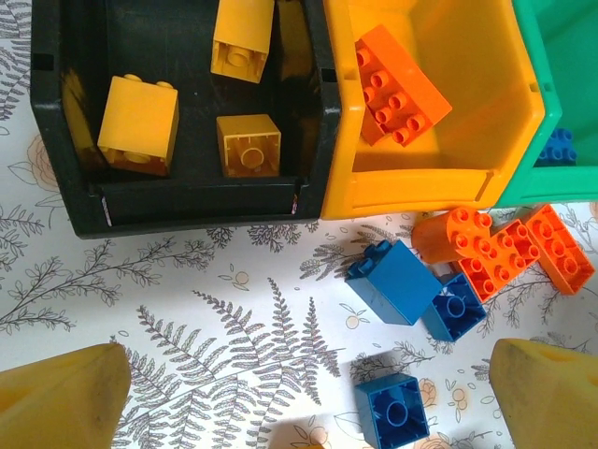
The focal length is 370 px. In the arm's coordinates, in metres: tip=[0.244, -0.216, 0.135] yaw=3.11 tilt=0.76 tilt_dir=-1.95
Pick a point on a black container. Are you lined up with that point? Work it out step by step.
Black container: at (86, 41)
Going straight down, the gripper lands at: (242, 336)
Error right in the picture ≈ -0.084 m
Error up in the picture ≈ 0.136 m
Picture right, in the arm's axes = (cos(yaw), sin(yaw)) = (cos(3.11), sin(3.11)) = (-1.000, 0.032)
Picture up, in the arm's axes = (-sin(yaw), cos(yaw)) = (-0.032, -1.000)
Move = error right × picture right + error up × picture up = -0.084 × (-1.000, 0.032) + 0.136 × (-0.032, -1.000) = (0.080, -0.139) m
Target = tip + move = (0.244, -0.216) + (0.080, -0.139) = (0.324, -0.355) m
Distance to move = √(0.080² + (-0.139)²) = 0.160 m
Lined up (within 0.02 m)? 0.160 ≥ 0.02, so no
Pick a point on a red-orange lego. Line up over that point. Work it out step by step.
Red-orange lego: at (404, 100)
Going straight down, the gripper lands at: (242, 336)
Error right in the picture ≈ 0.078 m
Error up in the picture ≈ 0.128 m
Picture right, in the arm's axes = (cos(yaw), sin(yaw)) = (cos(3.11), sin(3.11)) = (-1.000, 0.032)
Picture up, in the arm's axes = (-sin(yaw), cos(yaw)) = (-0.032, -1.000)
Move = error right × picture right + error up × picture up = 0.078 × (-1.000, 0.032) + 0.128 × (-0.032, -1.000) = (-0.082, -0.126) m
Target = tip + move = (0.244, -0.216) + (-0.082, -0.126) = (0.162, -0.342) m
Distance to move = √((-0.082)² + (-0.126)²) = 0.150 m
Lined up before moving (within 0.02 m)? 0.150 ≥ 0.02, so no
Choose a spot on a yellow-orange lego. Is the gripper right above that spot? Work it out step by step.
Yellow-orange lego: at (244, 21)
Going straight down, the gripper lands at: (242, 336)
Error right in the picture ≈ -0.011 m
Error up in the picture ≈ 0.175 m
Picture right, in the arm's axes = (cos(yaw), sin(yaw)) = (cos(3.11), sin(3.11)) = (-1.000, 0.032)
Picture up, in the arm's axes = (-sin(yaw), cos(yaw)) = (-0.032, -1.000)
Move = error right × picture right + error up × picture up = -0.011 × (-1.000, 0.032) + 0.175 × (-0.032, -1.000) = (0.005, -0.175) m
Target = tip + move = (0.244, -0.216) + (0.005, -0.175) = (0.249, -0.391) m
Distance to move = √(0.005² + (-0.175)²) = 0.175 m
Lined up (within 0.02 m)? 0.175 ≥ 0.02, so no
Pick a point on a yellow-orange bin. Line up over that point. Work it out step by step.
Yellow-orange bin: at (465, 44)
Going straight down, the gripper lands at: (242, 336)
Error right in the picture ≈ 0.136 m
Error up in the picture ≈ 0.186 m
Picture right, in the arm's axes = (cos(yaw), sin(yaw)) = (cos(3.11), sin(3.11)) = (-1.000, 0.032)
Picture up, in the arm's axes = (-sin(yaw), cos(yaw)) = (-0.032, -1.000)
Move = error right × picture right + error up × picture up = 0.136 × (-1.000, 0.032) + 0.186 × (-0.032, -1.000) = (-0.142, -0.182) m
Target = tip + move = (0.244, -0.216) + (-0.142, -0.182) = (0.102, -0.398) m
Distance to move = √((-0.142)² + (-0.182)²) = 0.231 m
Lined up before moving (within 0.02 m)? 0.231 ≥ 0.02, so no
